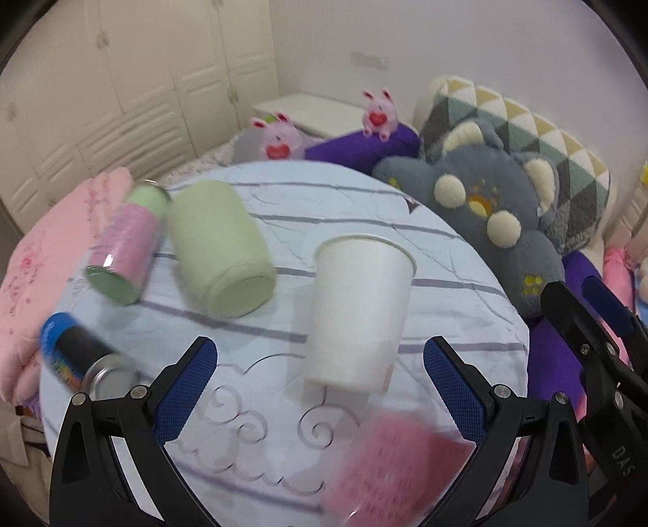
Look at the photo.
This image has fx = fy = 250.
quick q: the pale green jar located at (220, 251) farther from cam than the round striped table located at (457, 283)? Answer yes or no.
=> No
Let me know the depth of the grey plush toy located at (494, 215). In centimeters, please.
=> That's 50.4 cm.
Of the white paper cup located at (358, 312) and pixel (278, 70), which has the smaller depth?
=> The white paper cup located at (358, 312) is closer to the camera.
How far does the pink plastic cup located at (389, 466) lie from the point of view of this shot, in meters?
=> 0.084 m.
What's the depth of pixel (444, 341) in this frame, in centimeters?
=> 9.7 cm or so.
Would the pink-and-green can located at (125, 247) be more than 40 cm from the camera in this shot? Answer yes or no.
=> No
